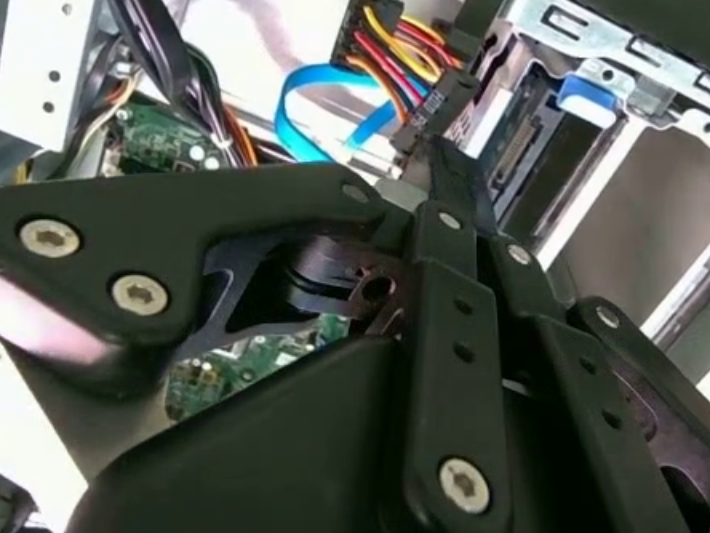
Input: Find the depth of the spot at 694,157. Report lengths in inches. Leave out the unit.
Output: 9.6
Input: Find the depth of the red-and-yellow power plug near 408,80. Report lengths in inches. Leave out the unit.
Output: 6.9
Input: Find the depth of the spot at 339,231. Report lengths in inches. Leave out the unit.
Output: 4.5
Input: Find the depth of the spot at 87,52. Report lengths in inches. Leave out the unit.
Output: 7.0
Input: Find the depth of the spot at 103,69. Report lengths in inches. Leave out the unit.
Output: 10.1
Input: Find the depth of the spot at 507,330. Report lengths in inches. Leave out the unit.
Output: 4.4
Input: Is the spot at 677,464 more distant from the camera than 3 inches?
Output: Yes.
